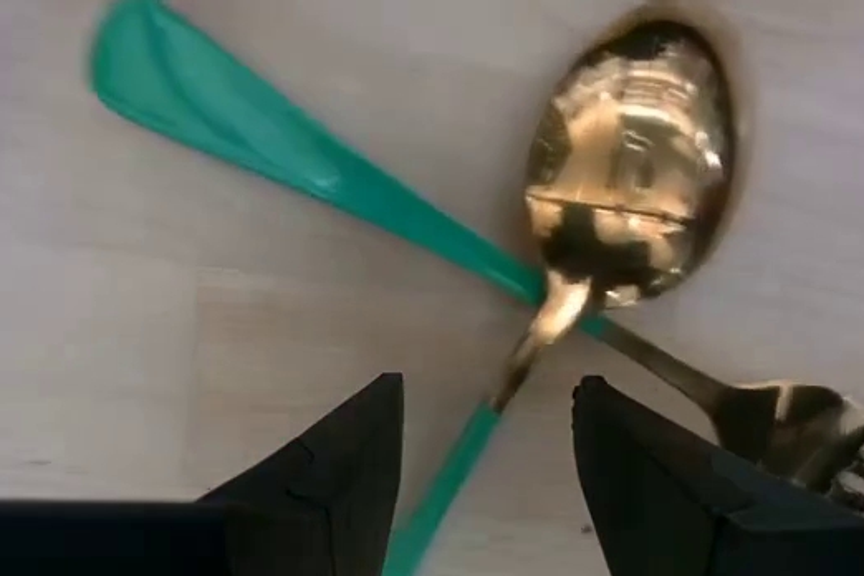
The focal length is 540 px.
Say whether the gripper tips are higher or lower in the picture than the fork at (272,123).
The gripper tips are lower in the picture.

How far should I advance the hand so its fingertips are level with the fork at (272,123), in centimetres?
Roughly 1.1 centimetres.

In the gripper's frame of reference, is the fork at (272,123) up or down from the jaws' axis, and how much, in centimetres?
It's 5.2 centimetres up in the gripper's frame.

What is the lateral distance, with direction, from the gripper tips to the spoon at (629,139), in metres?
Best guess: 0.024 metres to the right.

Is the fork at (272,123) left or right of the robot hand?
Hmm, left.

